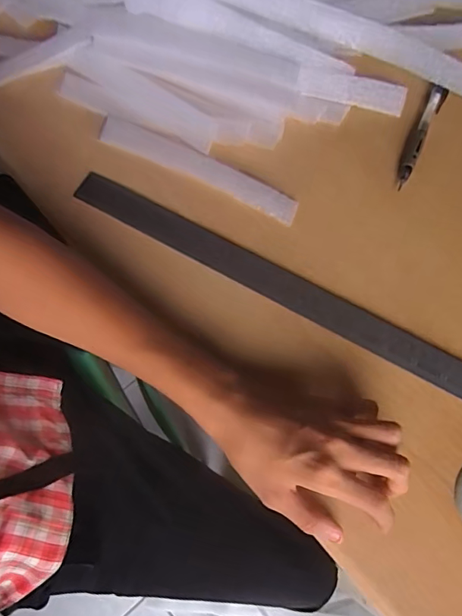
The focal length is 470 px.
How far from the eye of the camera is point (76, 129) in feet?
1.550

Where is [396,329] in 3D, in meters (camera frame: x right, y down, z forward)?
(0.135, 0.020, 0.379)

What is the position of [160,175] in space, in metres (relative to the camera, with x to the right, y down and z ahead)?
(-0.063, -0.115, 0.442)

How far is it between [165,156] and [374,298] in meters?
0.226

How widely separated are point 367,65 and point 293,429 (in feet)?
1.174

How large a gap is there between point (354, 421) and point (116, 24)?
41.3 cm

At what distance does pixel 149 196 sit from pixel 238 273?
112 millimetres

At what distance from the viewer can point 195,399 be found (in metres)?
0.319

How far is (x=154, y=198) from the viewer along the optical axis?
43.4 cm

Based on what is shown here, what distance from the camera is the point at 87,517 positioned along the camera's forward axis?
0.490 m

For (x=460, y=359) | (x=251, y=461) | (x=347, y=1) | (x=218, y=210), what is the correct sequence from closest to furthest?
1. (x=251, y=461)
2. (x=460, y=359)
3. (x=218, y=210)
4. (x=347, y=1)

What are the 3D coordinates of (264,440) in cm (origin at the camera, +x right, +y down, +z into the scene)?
(2.3, 9.1, 30.5)

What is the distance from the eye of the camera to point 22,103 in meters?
0.489

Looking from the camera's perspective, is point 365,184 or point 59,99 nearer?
point 365,184

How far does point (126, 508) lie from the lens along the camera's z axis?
50.0 cm

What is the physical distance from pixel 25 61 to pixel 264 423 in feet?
1.392

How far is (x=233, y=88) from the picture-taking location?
1.493 feet

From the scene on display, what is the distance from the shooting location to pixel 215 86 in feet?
1.506

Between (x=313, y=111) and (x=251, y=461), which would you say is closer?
(x=251, y=461)

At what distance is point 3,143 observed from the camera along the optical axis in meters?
0.475

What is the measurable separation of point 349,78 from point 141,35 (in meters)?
0.194

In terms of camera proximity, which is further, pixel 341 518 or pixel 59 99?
pixel 59 99

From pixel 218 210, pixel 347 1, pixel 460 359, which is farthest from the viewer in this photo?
pixel 347 1
